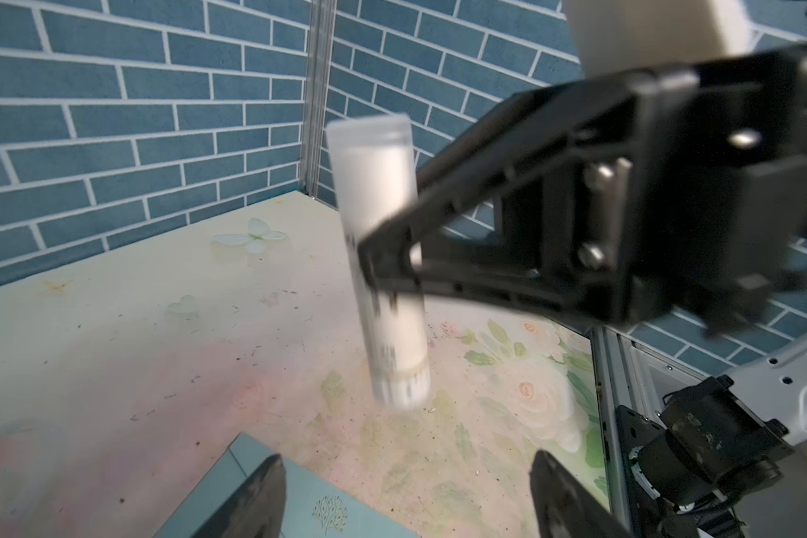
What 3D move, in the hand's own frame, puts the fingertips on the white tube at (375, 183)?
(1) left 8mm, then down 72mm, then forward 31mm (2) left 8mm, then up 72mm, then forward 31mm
2
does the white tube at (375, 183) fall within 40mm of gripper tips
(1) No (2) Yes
1
